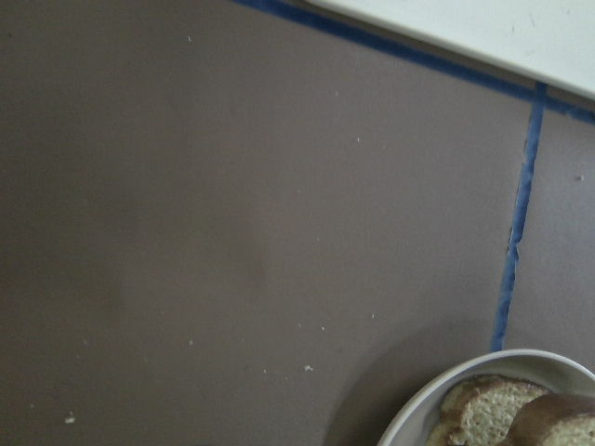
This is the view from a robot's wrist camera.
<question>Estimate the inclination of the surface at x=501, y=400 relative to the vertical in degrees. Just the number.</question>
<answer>84</answer>
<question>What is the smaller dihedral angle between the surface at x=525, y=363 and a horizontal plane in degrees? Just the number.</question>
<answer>27</answer>
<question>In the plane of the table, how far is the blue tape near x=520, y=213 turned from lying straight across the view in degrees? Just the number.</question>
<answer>78</answer>
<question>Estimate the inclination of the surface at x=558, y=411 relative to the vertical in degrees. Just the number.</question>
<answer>6</answer>
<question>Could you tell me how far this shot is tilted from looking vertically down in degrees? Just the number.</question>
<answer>14</answer>
